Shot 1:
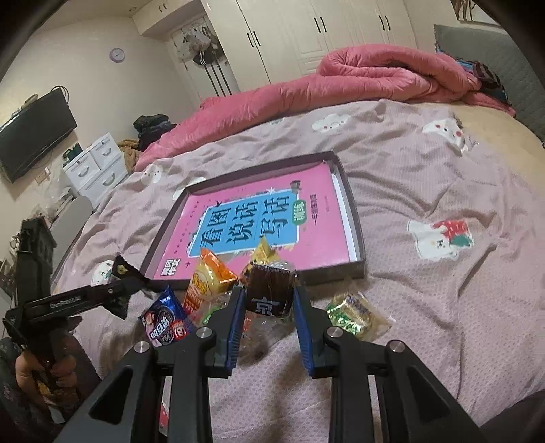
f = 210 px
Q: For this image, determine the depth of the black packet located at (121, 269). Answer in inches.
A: 7.5
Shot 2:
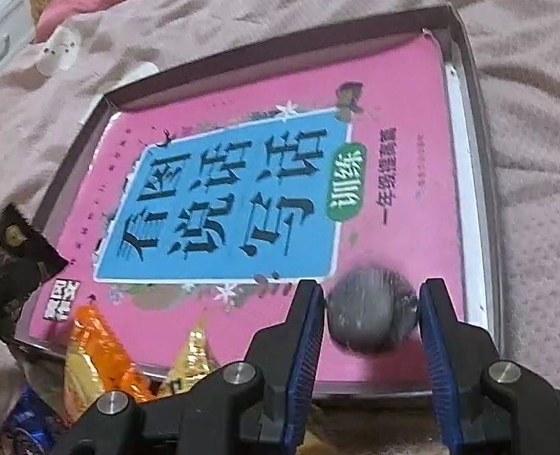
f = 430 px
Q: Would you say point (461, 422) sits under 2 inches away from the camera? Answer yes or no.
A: No
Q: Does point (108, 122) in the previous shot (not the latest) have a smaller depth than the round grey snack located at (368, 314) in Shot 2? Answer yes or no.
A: No
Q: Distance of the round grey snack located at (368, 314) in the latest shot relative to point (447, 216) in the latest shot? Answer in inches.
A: 2.6
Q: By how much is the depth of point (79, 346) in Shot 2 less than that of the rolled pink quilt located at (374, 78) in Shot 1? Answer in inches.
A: 14.8
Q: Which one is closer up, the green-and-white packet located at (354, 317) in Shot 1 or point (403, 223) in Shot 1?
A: green-and-white packet located at (354, 317) in Shot 1
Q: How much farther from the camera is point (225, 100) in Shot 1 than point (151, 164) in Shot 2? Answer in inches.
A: 22.6
